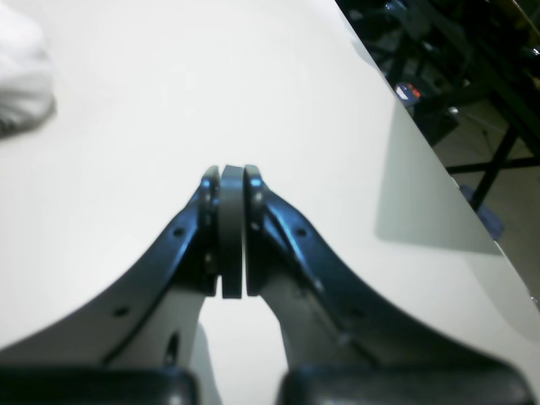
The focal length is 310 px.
Query: What's the depth to the surface at (241, 384)? Tell me briefly.
Result: The camera is separated from the surface at (241, 384) by 19.2 centimeters.
Query: Along the viewing direction, how far away is the surface at (229, 251)? Tell me briefly.
Result: The surface at (229, 251) is at a depth of 9.5 centimeters.
Query: I'd like the distance from the camera to the surface at (116, 101). Tell me briefly.
Result: The surface at (116, 101) lies at roughly 28.2 centimeters from the camera.
